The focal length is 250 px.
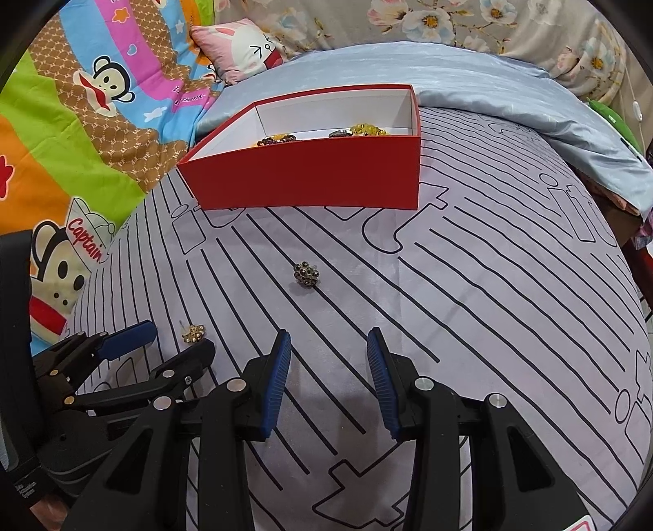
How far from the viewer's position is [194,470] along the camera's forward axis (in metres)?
0.106

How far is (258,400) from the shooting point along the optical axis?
2.93 inches

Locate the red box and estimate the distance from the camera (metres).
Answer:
[306, 176], 0.193 metres

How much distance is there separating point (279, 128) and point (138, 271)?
281 millimetres

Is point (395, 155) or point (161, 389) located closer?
point (161, 389)

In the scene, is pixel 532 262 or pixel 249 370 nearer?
pixel 249 370

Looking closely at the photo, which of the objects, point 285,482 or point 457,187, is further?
point 457,187

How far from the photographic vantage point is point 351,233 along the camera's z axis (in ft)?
0.637

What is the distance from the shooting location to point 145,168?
0.408 meters

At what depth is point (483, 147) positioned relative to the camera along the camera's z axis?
23.8 cm

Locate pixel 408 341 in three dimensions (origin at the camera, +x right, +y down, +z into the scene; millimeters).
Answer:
(46, 38, 138)

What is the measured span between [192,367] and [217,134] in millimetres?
266

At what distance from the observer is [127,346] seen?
0.145 m

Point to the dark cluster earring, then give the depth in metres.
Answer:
[306,275], 0.166 metres

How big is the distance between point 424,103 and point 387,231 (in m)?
0.307

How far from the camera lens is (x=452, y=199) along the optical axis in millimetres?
195

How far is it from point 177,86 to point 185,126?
0.770ft

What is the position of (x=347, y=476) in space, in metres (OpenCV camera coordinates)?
(0.010, 0.102, 0.098)

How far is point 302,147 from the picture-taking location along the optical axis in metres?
0.170
